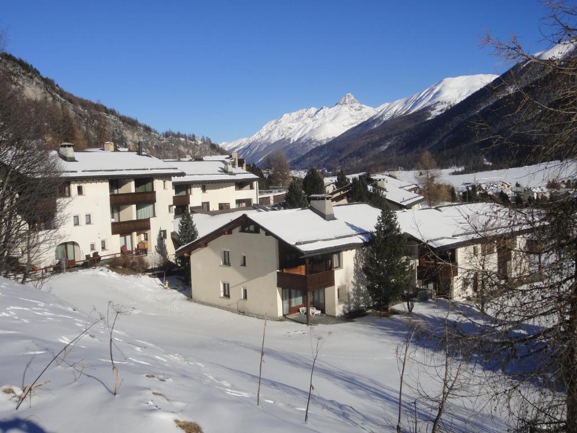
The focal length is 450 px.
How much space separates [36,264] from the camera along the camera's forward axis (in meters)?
30.0

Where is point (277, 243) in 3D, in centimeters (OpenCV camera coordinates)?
(-63, 153, 2562)

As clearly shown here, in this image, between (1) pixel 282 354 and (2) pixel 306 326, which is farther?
(2) pixel 306 326

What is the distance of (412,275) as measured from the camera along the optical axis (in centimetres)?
2841

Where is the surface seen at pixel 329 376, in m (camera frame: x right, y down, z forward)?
(1.29, 5.05, 14.12)

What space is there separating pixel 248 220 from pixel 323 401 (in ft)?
56.7

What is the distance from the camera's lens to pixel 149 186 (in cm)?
4222

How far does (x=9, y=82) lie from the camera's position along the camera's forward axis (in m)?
23.5

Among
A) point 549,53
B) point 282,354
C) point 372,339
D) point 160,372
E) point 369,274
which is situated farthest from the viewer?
point 369,274

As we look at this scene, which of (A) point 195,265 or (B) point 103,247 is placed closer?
(A) point 195,265

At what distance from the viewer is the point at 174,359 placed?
10.9 metres

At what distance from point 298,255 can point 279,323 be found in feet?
13.8

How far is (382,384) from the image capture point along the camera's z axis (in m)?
14.5

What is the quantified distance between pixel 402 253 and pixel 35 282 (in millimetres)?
20886

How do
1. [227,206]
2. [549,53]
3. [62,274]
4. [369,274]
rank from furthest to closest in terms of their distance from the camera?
[227,206] > [62,274] > [369,274] > [549,53]

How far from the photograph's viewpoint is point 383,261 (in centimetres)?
2467

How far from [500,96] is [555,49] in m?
1.00

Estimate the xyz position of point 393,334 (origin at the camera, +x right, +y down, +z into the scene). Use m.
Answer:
(5.03, 5.65, 21.47)

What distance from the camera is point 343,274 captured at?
85.6 feet

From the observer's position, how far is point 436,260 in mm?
7883

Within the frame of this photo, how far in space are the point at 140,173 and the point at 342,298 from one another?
76.3 feet

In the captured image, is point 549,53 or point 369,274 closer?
point 549,53

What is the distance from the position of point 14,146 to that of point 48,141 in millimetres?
7791
